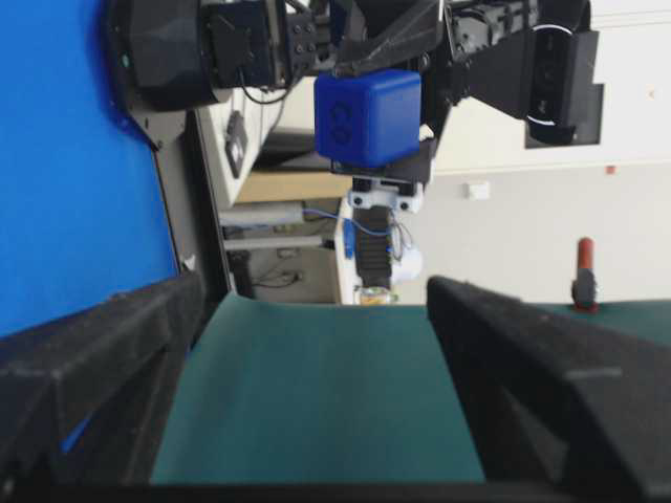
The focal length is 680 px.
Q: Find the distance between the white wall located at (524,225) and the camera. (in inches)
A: roughly 110.0 in
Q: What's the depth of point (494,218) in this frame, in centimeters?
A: roughly 280.1 cm
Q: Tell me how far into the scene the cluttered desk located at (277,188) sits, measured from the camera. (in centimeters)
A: roughly 249.3 cm
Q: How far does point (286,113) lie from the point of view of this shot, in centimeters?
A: roughly 259.8 cm
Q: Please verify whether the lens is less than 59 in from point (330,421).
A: yes
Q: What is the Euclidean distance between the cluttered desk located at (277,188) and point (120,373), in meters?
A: roughly 2.411 m
